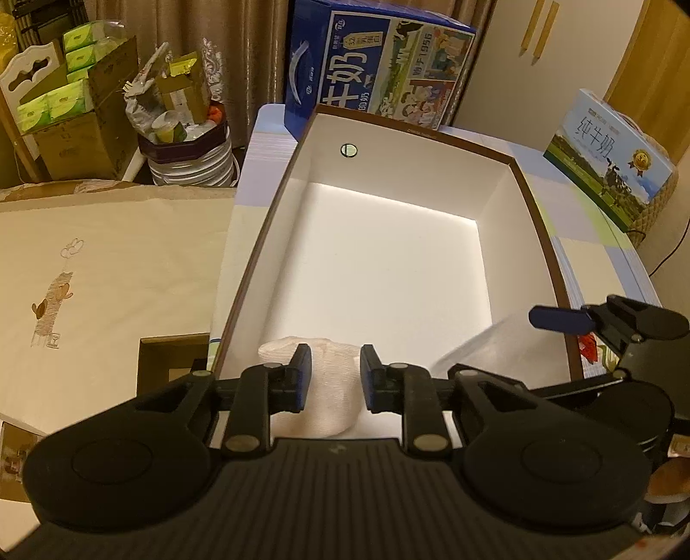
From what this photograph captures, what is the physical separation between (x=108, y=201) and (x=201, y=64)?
487 mm

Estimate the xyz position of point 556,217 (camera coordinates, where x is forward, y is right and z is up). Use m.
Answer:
(0.469, 0.387, 0.099)

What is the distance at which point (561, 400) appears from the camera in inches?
4.36

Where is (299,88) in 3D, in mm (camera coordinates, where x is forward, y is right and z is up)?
(395, -54, 259)

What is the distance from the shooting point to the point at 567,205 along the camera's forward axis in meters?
0.503

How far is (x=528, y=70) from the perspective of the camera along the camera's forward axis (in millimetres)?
768

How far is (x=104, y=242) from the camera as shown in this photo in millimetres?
621

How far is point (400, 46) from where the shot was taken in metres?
0.353

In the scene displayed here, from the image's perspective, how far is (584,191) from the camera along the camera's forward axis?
1.796ft

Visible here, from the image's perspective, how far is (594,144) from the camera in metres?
0.479

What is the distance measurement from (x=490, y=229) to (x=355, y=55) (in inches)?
11.02

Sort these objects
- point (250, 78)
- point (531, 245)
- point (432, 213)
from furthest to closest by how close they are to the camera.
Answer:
1. point (250, 78)
2. point (432, 213)
3. point (531, 245)

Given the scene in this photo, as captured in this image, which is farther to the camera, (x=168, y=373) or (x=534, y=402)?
(x=168, y=373)

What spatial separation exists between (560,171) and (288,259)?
2.142 feet

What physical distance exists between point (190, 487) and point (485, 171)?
0.399m

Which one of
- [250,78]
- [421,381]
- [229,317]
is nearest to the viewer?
[421,381]

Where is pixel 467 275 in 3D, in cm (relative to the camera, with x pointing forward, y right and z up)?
(35.6, 15.2, -0.3)

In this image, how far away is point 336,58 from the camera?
33.3 cm

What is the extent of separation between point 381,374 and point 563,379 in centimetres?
18.4

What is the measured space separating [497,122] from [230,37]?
116.4 centimetres

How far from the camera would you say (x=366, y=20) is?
0.983 feet

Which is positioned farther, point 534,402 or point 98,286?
point 98,286

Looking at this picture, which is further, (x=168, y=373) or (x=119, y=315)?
(x=119, y=315)
